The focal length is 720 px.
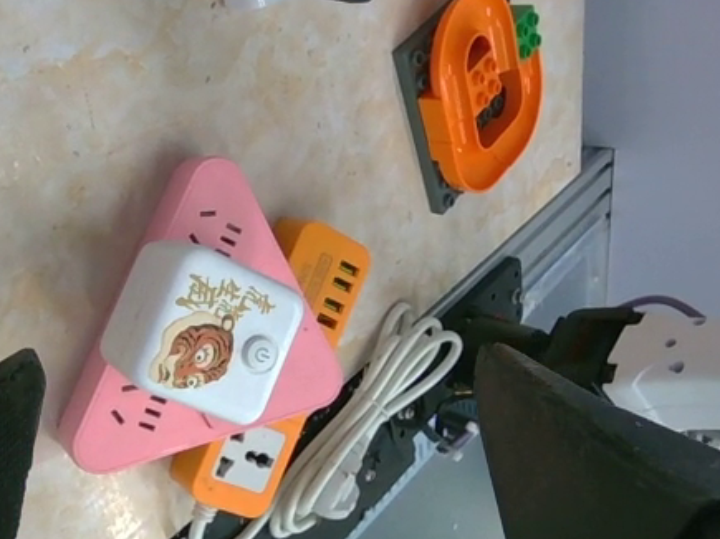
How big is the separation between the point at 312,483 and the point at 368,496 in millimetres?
110

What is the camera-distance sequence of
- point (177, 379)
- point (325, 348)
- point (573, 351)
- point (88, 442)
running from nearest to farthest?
point (177, 379), point (88, 442), point (325, 348), point (573, 351)

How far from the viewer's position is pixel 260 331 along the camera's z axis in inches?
10.57

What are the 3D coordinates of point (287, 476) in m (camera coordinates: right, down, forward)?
(-0.047, 0.132, 0.451)

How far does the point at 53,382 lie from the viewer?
0.305m

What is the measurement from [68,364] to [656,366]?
1.125ft

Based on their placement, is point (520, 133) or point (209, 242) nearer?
point (209, 242)

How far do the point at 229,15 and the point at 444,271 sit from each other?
0.944ft

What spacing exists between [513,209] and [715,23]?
0.243 meters

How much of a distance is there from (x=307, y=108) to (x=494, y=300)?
0.285 metres

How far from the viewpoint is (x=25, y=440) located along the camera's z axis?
0.128 metres

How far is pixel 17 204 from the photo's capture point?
0.274 metres

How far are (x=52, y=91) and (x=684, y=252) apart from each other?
69.4 centimetres

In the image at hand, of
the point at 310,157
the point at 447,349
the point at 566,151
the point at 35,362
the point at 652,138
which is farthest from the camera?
the point at 652,138

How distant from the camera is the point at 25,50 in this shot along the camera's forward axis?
0.862 feet

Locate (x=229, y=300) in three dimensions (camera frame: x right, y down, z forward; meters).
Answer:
(-0.049, 0.011, 0.260)

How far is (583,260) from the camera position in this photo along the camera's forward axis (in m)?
0.782

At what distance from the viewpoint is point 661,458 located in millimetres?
94

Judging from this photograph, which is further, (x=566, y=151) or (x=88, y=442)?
(x=566, y=151)

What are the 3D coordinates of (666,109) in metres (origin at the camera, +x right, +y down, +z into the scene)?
(0.291, -0.154, 0.731)

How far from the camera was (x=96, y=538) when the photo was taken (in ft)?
1.134

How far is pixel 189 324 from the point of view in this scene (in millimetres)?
253

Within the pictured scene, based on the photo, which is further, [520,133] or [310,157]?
[520,133]
